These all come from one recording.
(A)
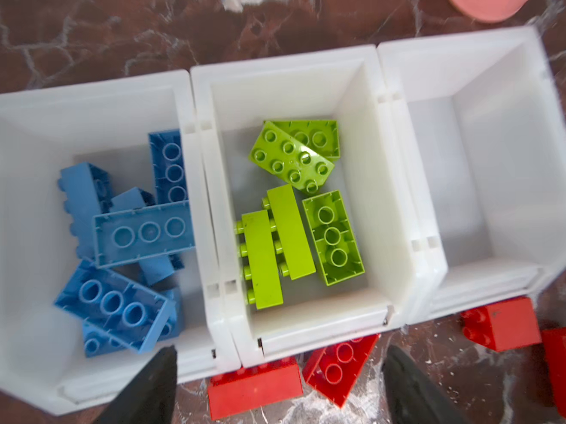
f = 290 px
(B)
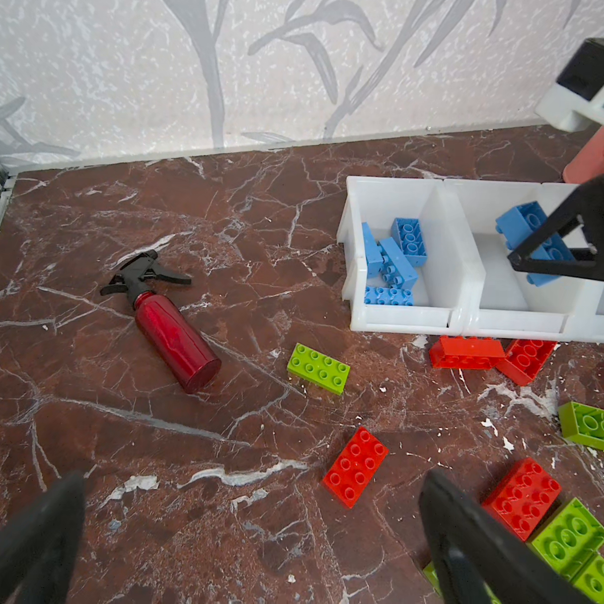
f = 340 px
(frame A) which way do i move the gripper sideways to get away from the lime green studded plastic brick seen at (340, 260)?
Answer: left
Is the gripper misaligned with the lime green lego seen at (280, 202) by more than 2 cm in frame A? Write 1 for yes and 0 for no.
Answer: 0
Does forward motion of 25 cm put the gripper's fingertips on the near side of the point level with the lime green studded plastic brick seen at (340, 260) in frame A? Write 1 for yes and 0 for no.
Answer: 0
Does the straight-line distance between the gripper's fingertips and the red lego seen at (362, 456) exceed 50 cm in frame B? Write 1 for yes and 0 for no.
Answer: 0
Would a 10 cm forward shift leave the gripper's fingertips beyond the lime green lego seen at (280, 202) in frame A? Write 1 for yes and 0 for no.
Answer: 0
